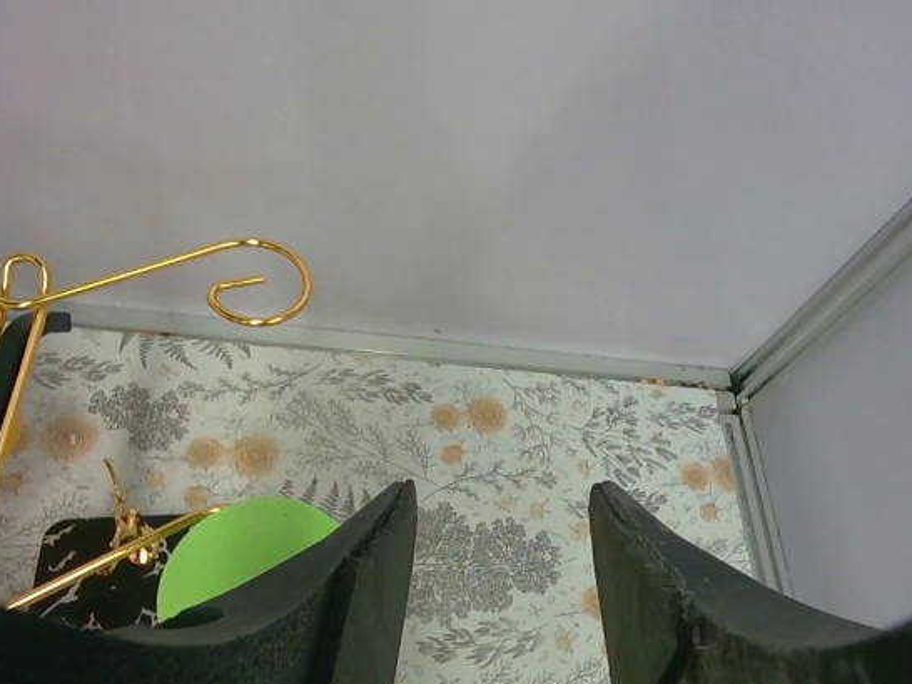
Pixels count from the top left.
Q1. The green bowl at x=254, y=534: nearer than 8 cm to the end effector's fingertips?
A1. No

